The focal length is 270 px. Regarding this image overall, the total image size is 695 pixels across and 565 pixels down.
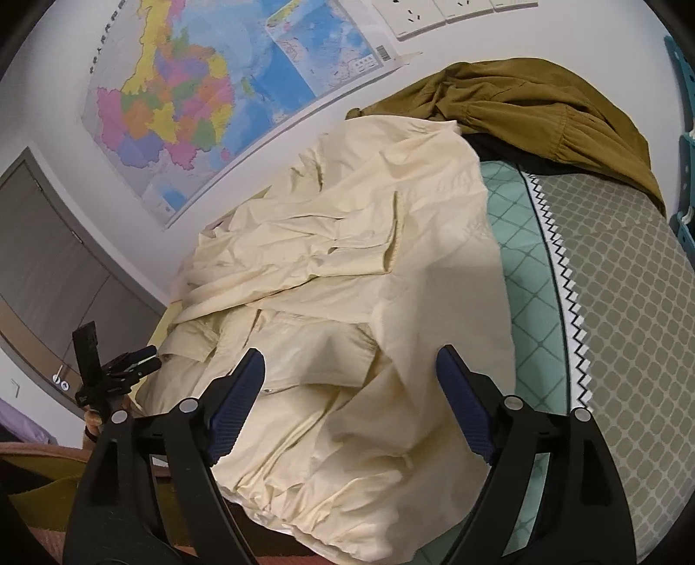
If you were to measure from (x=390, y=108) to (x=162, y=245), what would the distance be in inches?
40.45

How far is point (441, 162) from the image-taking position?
23.8cm

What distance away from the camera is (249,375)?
0.311 ft

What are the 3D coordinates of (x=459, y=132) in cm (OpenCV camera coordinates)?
(11.7, -16.1, 23.2)

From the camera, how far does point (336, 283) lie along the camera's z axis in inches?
9.17

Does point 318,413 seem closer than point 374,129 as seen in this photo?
Yes

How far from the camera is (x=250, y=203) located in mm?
496

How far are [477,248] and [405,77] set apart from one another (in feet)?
1.127

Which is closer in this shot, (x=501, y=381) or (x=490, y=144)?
(x=501, y=381)

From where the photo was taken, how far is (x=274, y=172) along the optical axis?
0.546m

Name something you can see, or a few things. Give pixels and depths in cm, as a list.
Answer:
- olive garment (543, 109): 18.1 cm

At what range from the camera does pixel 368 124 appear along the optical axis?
0.976 feet

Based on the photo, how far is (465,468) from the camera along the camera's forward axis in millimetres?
94

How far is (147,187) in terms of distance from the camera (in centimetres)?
65.1

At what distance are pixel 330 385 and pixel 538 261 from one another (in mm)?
177

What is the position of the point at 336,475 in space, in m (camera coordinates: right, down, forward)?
(-0.006, 0.097, 0.112)

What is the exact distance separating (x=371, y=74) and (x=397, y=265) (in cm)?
35.3
